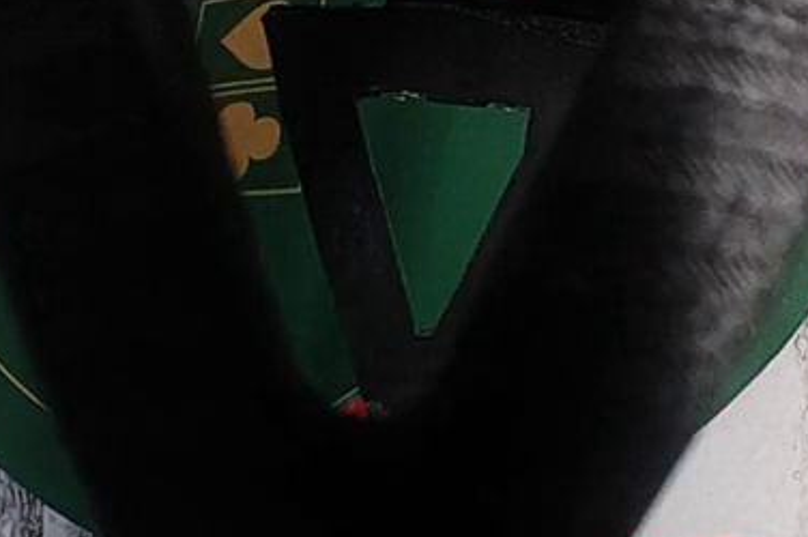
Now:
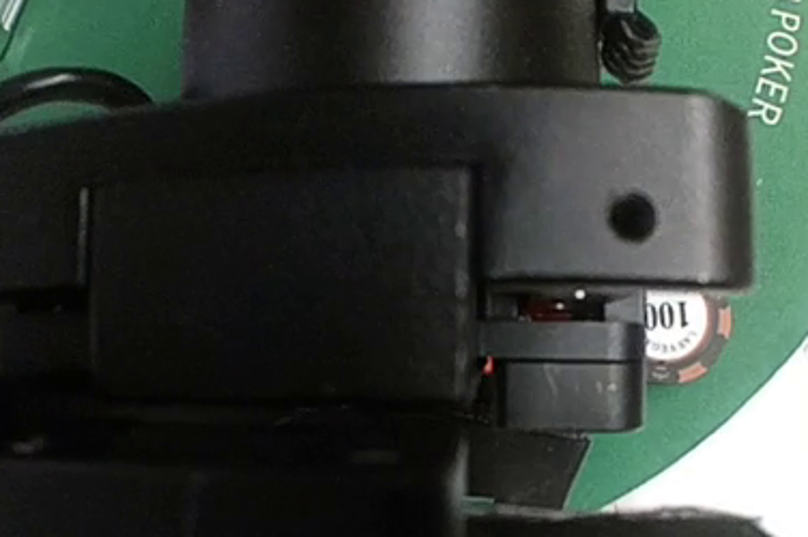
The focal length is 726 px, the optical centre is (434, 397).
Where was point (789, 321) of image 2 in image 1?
[780, 312]
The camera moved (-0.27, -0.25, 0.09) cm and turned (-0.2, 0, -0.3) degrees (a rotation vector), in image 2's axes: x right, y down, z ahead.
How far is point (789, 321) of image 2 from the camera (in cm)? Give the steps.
Same point in image 1: (780, 312)
Lens distortion: too large to triangulate
Estimated depth ≈ 20.7 cm
